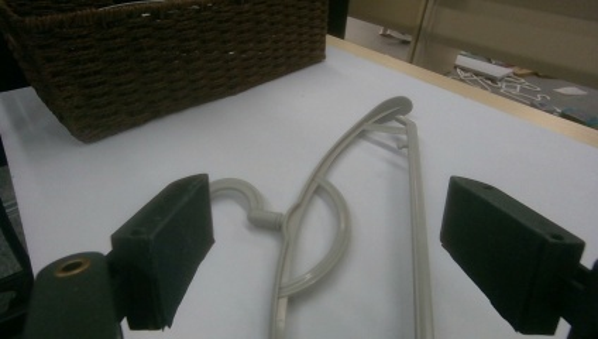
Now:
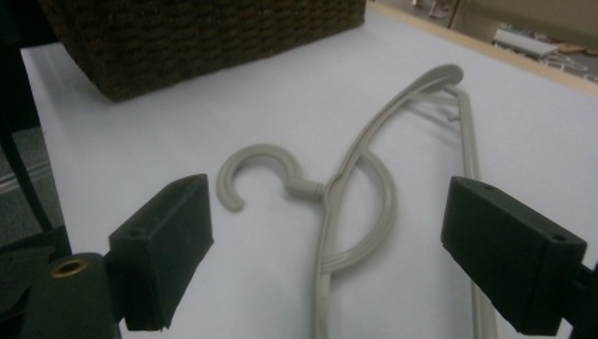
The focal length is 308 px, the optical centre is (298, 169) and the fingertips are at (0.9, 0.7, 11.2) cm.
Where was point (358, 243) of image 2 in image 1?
[315, 266]
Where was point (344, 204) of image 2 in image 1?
[303, 230]
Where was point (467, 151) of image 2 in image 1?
[412, 177]
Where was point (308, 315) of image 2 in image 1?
[266, 336]
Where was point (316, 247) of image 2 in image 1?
[275, 274]
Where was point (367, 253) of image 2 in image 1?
[322, 276]
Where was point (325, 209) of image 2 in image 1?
[283, 237]
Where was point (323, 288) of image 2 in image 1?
[280, 311]
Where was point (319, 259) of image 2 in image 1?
[277, 284]
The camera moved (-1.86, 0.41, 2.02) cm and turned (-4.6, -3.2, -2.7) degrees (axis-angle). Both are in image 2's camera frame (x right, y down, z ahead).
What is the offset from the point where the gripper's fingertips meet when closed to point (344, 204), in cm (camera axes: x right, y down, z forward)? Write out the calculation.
In image 1: (303, 230)
Lens distortion: small
With the camera's turn undone = (303, 230) rotated by (4.6, 3.2, 2.7) degrees = (318, 205)
Parallax in x = 318 - 344 = -26 px
Pixels from centre = 318 - 298 = 20 px
Depth = (focal length * move right - pixels from centre * move ahead) / parallax = (308 * (-1.86) - 20 * 2.02) / (-26) = (-572.88 - 40.4) / (-26) = -613.28 / (-26) = 23.6 cm
Right of the camera = (x - centre x) * depth / focal length = (344 - 298) * 23.6 / 308 = 3.5 cm
Down from the camera = (y - centre y) * depth / focal length = (204 - 169) * 23.6 / 308 = 2.7 cm
Offset = (right, down, depth) - fingertips = (3.5, 2.7, 23.6) - (0.9, 0.7, 11.2) = (2.6, 2.0, 12.4) cm
Is that point where the fingertips would close? no
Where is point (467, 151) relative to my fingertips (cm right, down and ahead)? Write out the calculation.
In image 1: (412, 177)
Lens distortion: small
With the camera's turn undone = (412, 177) rotated by (4.6, 3.2, 2.7) degrees = (432, 158)
Parallax in x = 432 - 467 = -35 px
Pixels from centre = 432 - 298 = 134 px
Depth = (focal length * move right - pixels from centre * move ahead) / parallax = (308 * (-1.86) - 134 * 2.02) / (-35) = (-572.88 - 270.68) / (-35) = -843.56 / (-35) = 24.1 cm
Right of the camera = (x - centre x) * depth / focal length = (467 - 298) * 24.1 / 308 = 13.2 cm
Down from the camera = (y - centre y) * depth / focal length = (151 - 169) * 24.1 / 308 = -1.4 cm
Offset = (right, down, depth) - fingertips = (13.2, -1.4, 24.1) - (0.9, 0.7, 11.2) = (12.3, -2.1, 12.9) cm
Is that point where the fingertips would close? no
